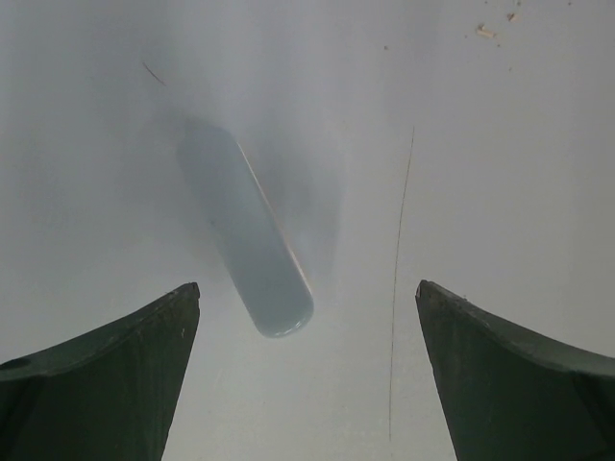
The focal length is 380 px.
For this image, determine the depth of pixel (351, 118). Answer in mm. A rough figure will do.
202 millimetres
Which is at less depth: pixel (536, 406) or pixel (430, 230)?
pixel (536, 406)
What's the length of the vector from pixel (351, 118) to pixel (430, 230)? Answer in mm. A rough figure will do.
76 millimetres
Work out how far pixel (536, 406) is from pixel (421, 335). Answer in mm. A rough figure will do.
151 millimetres
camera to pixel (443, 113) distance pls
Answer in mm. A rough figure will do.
204 millimetres
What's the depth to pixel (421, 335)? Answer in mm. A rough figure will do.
216 millimetres
